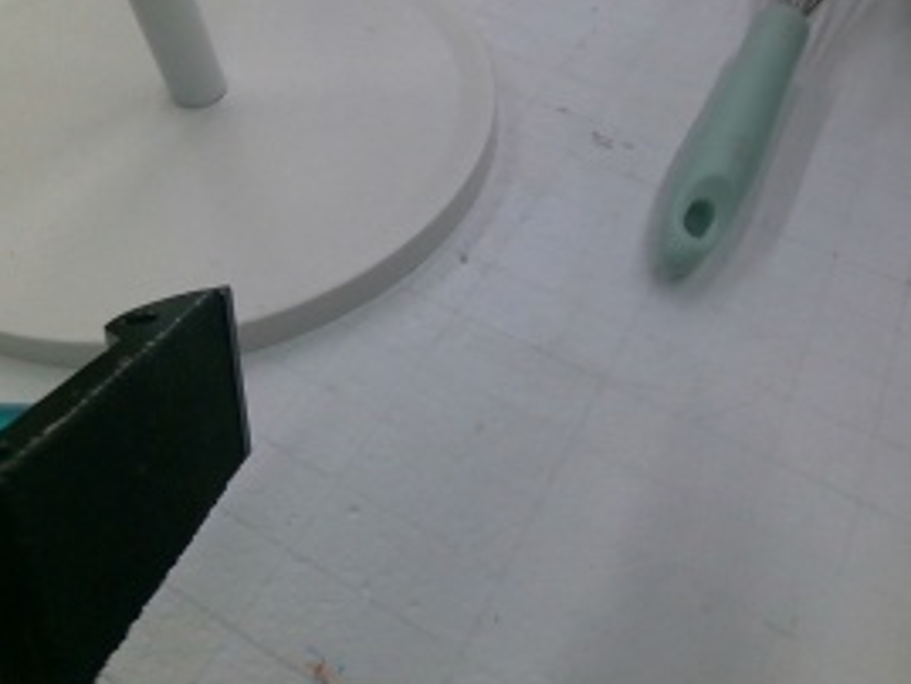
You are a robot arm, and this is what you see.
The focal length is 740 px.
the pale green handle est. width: 0.026 m
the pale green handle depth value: 0.238 m
